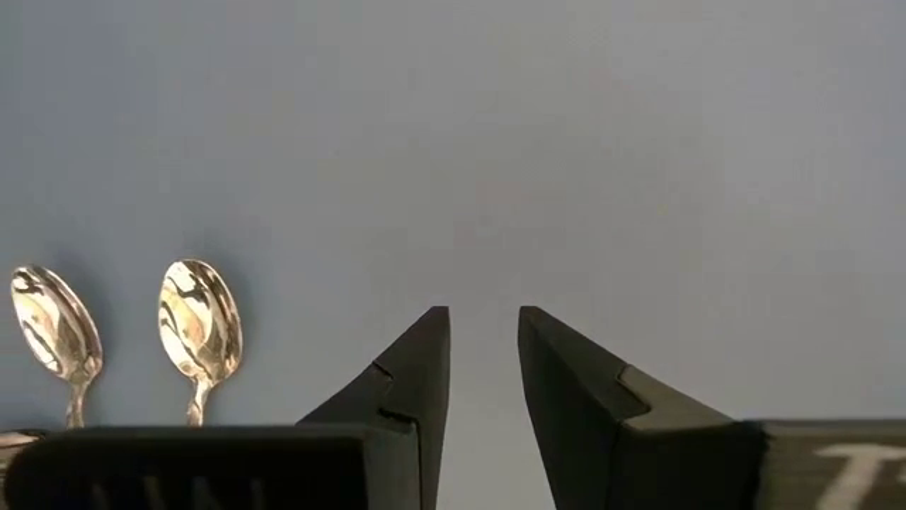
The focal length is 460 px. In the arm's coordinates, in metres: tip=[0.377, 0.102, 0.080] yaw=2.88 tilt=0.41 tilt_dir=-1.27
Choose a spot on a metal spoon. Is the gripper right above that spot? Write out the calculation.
Metal spoon: at (200, 326)
Spot straight below the gripper: (524, 295)
Error right in the image ≈ -0.125 m
Error up in the image ≈ -0.012 m
Image right, in the arm's axes = (cos(yaw), sin(yaw)) = (cos(2.88), sin(2.88)) = (-0.966, 0.259)
Image up, in the arm's axes = (-sin(yaw), cos(yaw)) = (-0.259, -0.966)
Move = error right · image right + error up · image up = -0.125 · (-0.966, 0.259) + (-0.012) · (-0.259, -0.966) = (0.124, -0.021) m
New position = tip + move = (0.377, 0.102) + (0.124, -0.021) = (0.501, 0.081) m
Distance to move = √(0.124² + (-0.021)²) = 0.126 m
Lined up (within 0.02 m)? 0.126 ≥ 0.02, so no
